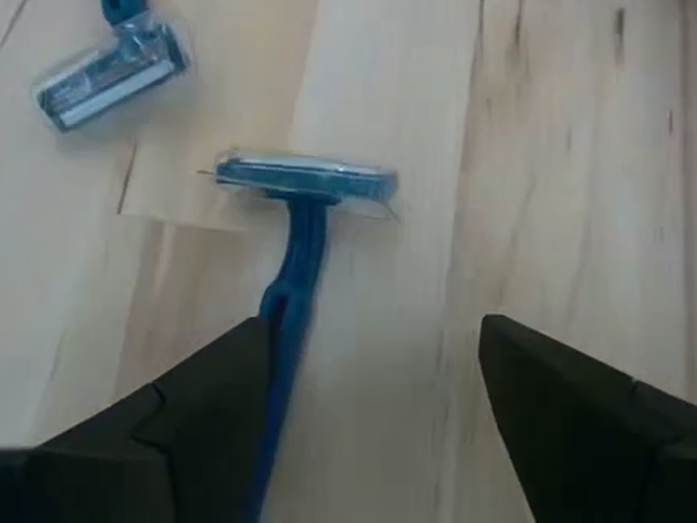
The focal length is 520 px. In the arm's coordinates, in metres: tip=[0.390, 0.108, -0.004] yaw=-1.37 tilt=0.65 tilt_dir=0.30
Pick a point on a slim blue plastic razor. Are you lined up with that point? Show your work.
Slim blue plastic razor: at (292, 250)
Where the gripper would land if it went straight down: (381, 334)
Gap right in the image ≈ -0.021 m
Gap up in the image ≈ 0.019 m
Image right, in the arm's axes = (cos(yaw), sin(yaw)) = (cos(-1.37), sin(-1.37)) = (0.199, -0.980)
Image up, in the arm's axes = (-sin(yaw), cos(yaw)) = (0.980, 0.199)
Move = gap right * image right + gap up * image up = -0.021 * (0.199, -0.980) + 0.019 * (0.980, 0.199) = (0.014, 0.024) m
Target = tip + move = (0.390, 0.108) + (0.014, 0.024) = (0.404, 0.132) m
Distance to move = sqrt(0.014^2 + 0.024^2) = 0.028 m
Lined up (within 0.02 m)? 0.028 >= 0.02, so no
